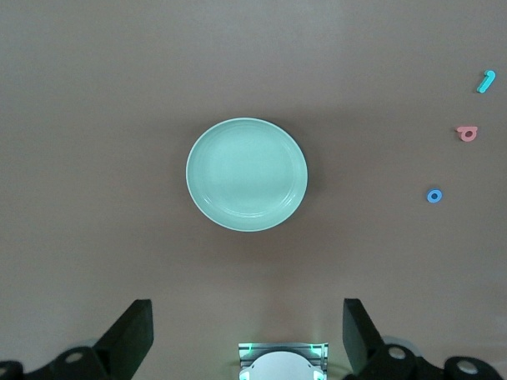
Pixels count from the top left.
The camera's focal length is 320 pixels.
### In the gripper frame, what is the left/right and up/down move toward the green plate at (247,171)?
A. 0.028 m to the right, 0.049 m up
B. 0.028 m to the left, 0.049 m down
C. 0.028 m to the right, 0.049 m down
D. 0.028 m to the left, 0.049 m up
D

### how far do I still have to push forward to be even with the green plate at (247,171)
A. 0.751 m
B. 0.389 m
B

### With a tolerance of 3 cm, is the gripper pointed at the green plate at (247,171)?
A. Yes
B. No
B

